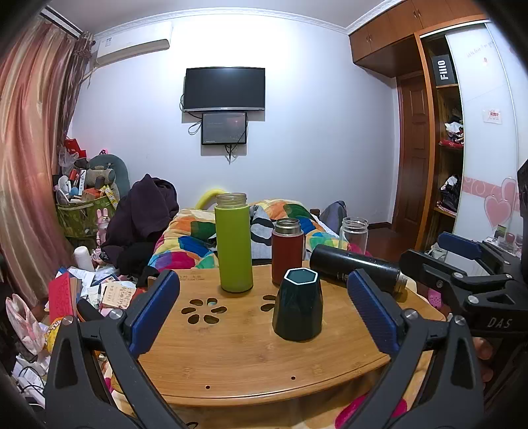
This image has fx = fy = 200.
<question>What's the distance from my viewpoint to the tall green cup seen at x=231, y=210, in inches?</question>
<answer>Somewhere near 13.1 inches.</answer>
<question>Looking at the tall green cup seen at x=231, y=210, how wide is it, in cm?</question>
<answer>6.1 centimeters wide.</answer>
